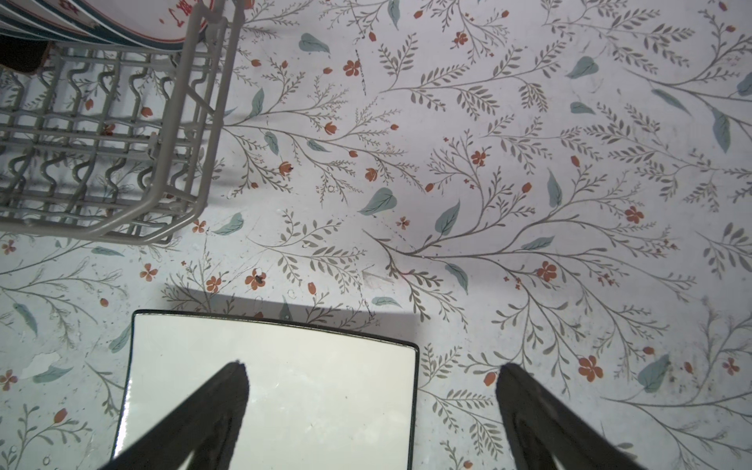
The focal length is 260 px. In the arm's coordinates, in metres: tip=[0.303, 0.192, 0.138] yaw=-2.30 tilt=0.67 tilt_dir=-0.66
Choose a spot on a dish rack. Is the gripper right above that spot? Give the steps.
Dish rack: at (108, 169)
Going straight down, the gripper lands at: (378, 326)
Offset right in the picture ≈ -0.230 m
Offset up in the picture ≈ 0.123 m
Picture right, in the arm's axes = (cos(yaw), sin(yaw)) = (cos(-2.30), sin(-2.30)) = (-0.666, -0.746)
Picture up, in the arm's axes = (-sin(yaw), cos(yaw)) = (0.746, -0.666)
Move = offset right × picture right + offset up × picture up = -0.230 × (-0.666, -0.746) + 0.123 × (0.746, -0.666) = (0.245, 0.090) m
Goal = tip + move = (0.303, 0.192) + (0.245, 0.090) = (0.548, 0.282) m
Length of the move = √(0.245² + 0.090²) = 0.261 m
Lined up (within 0.02 m)? 0.261 ≥ 0.02, so no
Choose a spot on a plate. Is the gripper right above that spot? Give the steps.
Plate: at (150, 22)
Going straight down, the gripper lands at: (378, 326)
Offset right in the picture ≈ -0.176 m
Offset up in the picture ≈ 0.222 m
Picture right, in the arm's axes = (cos(yaw), sin(yaw)) = (cos(-2.30), sin(-2.30)) = (-0.666, -0.746)
Picture up, in the arm's axes = (-sin(yaw), cos(yaw)) = (0.746, -0.666)
Move = offset right × picture right + offset up × picture up = -0.176 × (-0.666, -0.746) + 0.222 × (0.746, -0.666) = (0.283, -0.017) m
Goal = tip + move = (0.303, 0.192) + (0.283, -0.017) = (0.586, 0.175) m
Length of the move = √(0.283² + (-0.017)²) = 0.284 m
Lined up (within 0.02 m)? 0.284 ≥ 0.02, so no
